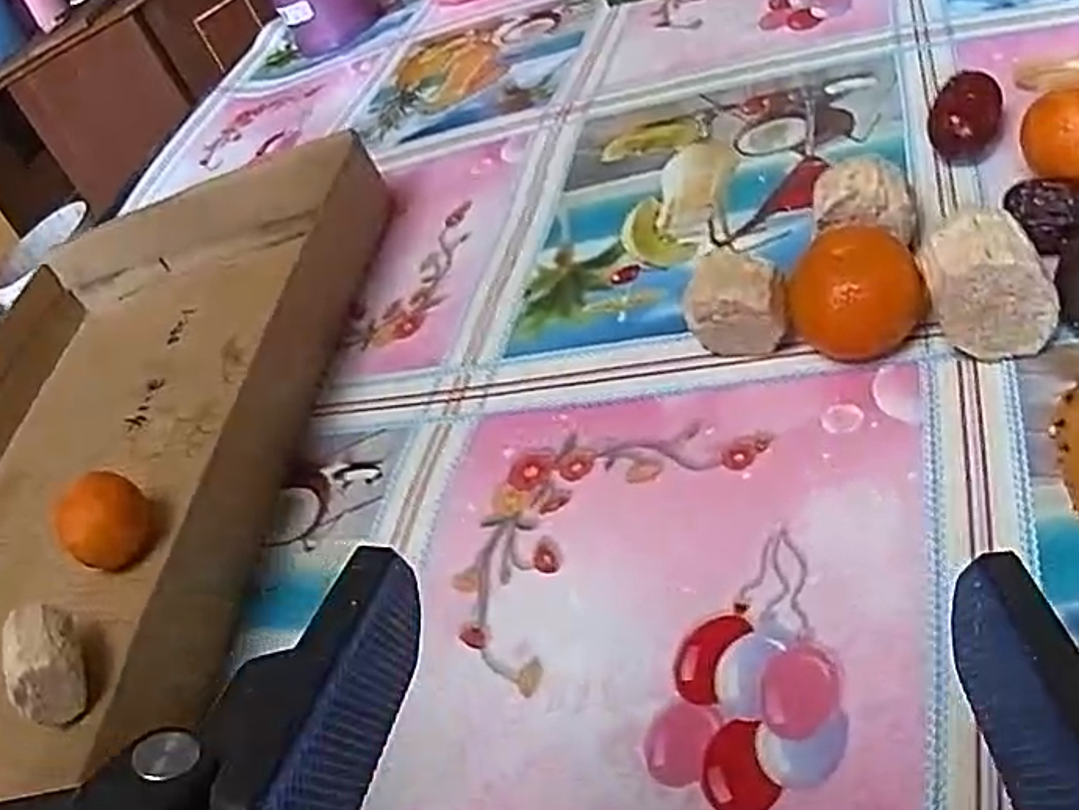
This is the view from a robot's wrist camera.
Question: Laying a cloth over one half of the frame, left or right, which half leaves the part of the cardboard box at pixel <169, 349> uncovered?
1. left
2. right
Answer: 2.

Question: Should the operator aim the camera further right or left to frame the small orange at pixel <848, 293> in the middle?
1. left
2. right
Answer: 2.

